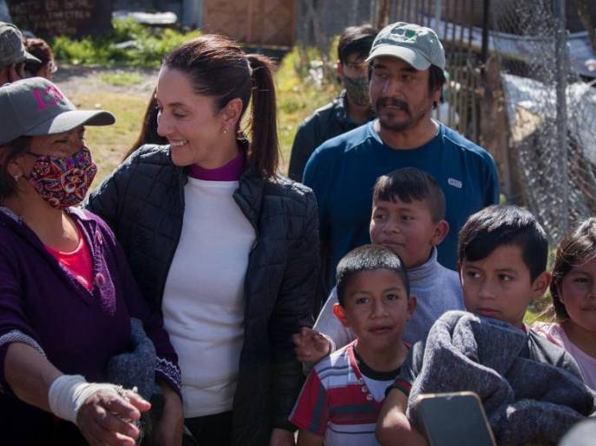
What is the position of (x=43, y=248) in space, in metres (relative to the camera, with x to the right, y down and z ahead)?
(-0.65, 0.07, 2.36)

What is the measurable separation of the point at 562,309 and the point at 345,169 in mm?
927

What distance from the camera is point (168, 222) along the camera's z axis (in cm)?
279

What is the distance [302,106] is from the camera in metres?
13.0

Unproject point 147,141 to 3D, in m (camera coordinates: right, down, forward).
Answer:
(-0.69, -0.37, 4.22)

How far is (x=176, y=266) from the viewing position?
2.78m

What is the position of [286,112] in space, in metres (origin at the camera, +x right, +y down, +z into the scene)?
(-0.16, -1.55, 12.96)

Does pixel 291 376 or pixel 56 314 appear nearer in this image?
pixel 56 314

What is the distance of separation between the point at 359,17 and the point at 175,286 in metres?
14.0

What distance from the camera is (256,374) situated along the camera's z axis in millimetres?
2837

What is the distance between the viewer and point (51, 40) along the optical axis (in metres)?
18.0

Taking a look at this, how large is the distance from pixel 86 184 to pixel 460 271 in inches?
44.3

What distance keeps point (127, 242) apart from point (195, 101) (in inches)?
19.4

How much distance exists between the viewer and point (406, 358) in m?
2.55

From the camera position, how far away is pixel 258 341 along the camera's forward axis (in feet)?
9.32

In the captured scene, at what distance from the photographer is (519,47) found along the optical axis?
33.1ft

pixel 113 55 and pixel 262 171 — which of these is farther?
pixel 113 55

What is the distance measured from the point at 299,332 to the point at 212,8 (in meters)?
20.1

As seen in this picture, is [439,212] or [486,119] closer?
[439,212]

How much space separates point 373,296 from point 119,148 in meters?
7.60

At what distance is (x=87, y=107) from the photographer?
12.0 meters

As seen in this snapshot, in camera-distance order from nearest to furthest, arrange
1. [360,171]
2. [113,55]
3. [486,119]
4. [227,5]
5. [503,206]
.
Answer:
[503,206] → [360,171] → [486,119] → [113,55] → [227,5]

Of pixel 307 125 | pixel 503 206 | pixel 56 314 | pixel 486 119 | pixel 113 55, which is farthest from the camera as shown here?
pixel 113 55
